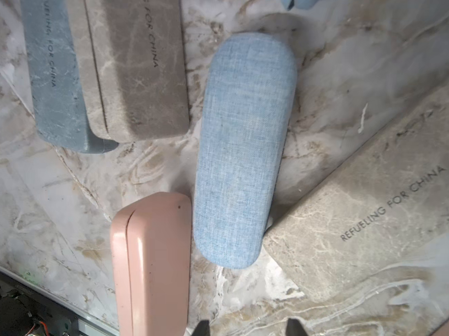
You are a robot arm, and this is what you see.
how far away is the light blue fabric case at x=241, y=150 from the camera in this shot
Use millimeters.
Estimated at 152 mm.
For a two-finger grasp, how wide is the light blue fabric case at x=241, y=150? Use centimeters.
Probably around 5.8 cm.
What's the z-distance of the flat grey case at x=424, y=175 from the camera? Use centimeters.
I'd estimate 13.0 cm.
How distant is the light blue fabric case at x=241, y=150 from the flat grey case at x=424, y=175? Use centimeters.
About 10.7 cm, straight-line.
